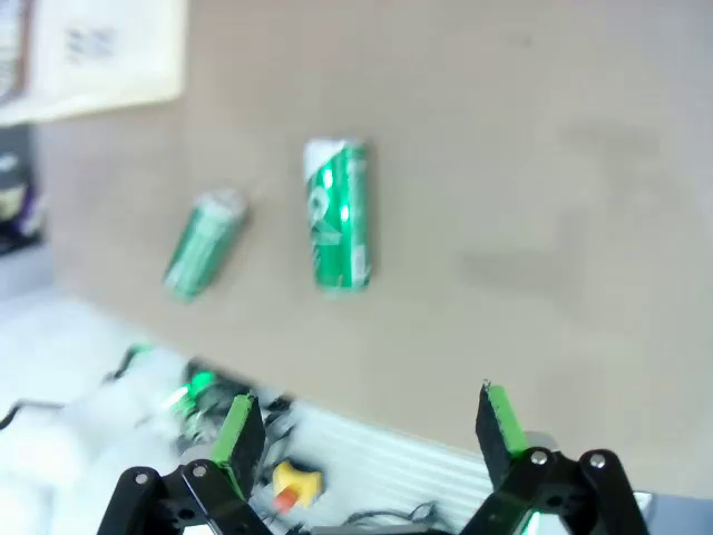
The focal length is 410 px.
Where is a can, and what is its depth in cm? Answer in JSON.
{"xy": [335, 162], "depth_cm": 30.9}
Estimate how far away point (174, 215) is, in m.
0.458
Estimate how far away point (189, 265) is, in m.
0.414
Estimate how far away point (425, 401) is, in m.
0.401
